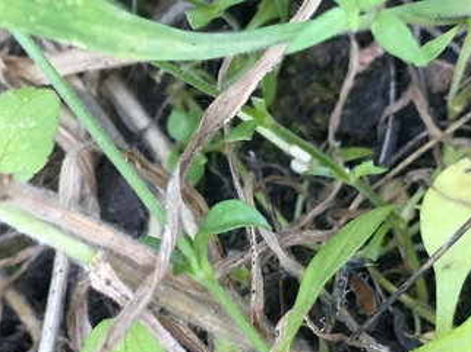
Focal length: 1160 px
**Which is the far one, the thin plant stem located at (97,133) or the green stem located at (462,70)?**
the green stem

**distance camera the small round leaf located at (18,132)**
13.8cm

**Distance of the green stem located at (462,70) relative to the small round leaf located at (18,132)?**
6.5cm

